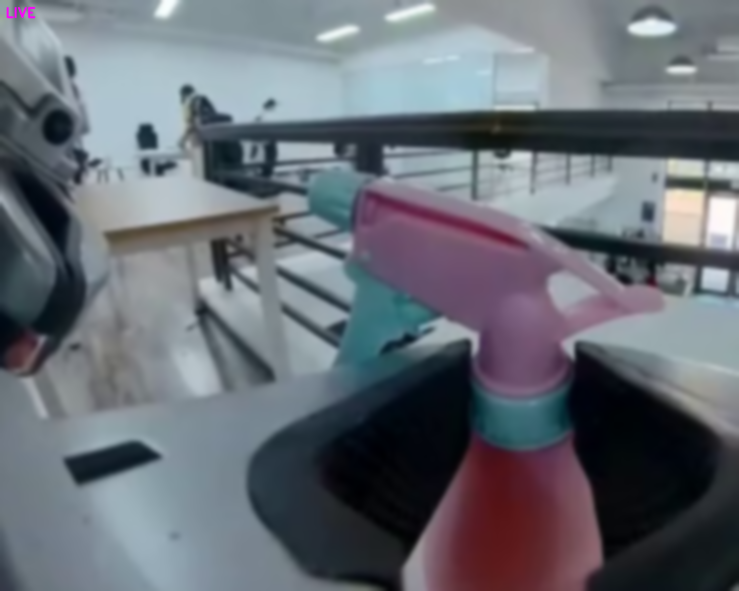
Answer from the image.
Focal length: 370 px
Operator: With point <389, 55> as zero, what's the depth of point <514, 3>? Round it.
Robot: approximately -2.7 m
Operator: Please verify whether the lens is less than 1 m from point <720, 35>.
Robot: no
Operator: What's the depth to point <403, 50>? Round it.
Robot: approximately 5.8 m
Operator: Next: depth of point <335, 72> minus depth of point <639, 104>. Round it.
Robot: approximately 2.3 m
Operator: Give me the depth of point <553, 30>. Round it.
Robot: approximately 3.9 m
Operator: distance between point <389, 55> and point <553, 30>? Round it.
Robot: approximately 3.3 m
